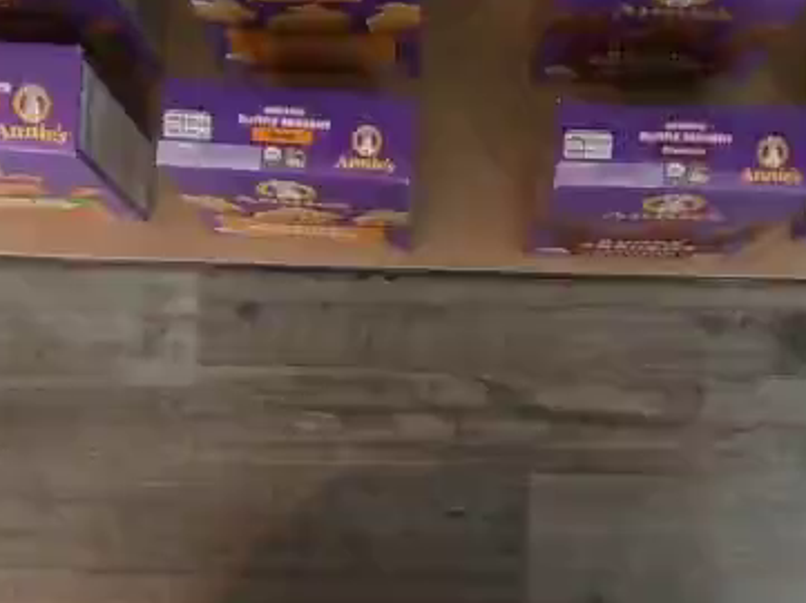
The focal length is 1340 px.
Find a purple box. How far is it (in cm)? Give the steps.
Position in the image: (291, 159)
Edges: (160, 149), (411, 169)
Size in pixels = sqrt((411 - 160)^2 + (169 - 149)^2) = 252 px
Actual size: about 13.7 cm
Distance from the camera = focal length * actual size / size in pixels = 1340 * 13.7 / 252 = 72.8 cm
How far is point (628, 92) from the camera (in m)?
0.919
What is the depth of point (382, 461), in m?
0.999
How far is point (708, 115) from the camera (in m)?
0.718
